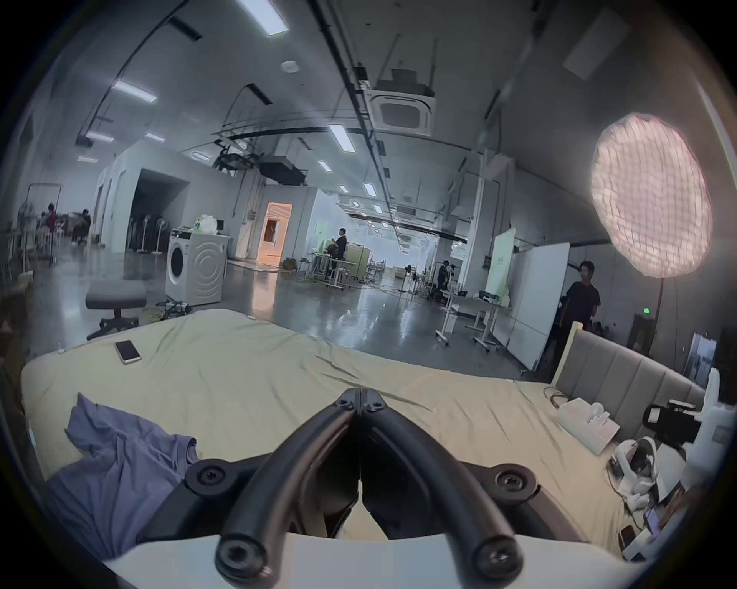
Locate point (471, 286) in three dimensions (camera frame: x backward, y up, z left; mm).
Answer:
(-5488, 243, -2800)

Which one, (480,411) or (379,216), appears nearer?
(480,411)

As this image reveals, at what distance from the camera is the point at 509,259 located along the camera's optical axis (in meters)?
3.384

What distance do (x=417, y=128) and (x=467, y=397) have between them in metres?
3.816

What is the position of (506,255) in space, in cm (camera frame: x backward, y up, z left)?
(-355.2, 76.4, -259.5)

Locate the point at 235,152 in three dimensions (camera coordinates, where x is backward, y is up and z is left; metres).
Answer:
(-5.133, 4.608, 4.272)

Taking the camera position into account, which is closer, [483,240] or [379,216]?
[483,240]

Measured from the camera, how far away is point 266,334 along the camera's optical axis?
0.912 meters

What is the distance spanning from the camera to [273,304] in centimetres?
315.4

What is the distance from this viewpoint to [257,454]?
32.3 centimetres

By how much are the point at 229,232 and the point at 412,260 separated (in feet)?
20.479

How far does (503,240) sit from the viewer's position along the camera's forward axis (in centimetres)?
378.0

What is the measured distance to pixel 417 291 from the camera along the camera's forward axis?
679.0cm

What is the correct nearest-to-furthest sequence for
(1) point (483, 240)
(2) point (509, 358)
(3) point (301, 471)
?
1. (3) point (301, 471)
2. (2) point (509, 358)
3. (1) point (483, 240)

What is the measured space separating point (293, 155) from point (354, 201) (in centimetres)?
270.3

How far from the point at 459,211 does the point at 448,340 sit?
17.468ft

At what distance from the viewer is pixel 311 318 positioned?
2917 mm

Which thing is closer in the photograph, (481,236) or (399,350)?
(399,350)

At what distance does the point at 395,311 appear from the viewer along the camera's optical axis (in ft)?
14.515

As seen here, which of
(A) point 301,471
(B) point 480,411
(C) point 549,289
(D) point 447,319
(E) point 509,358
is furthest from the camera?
(D) point 447,319

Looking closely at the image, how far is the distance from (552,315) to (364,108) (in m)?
4.581

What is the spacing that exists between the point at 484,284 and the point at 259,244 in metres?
7.226

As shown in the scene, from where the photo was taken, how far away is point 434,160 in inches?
231.77
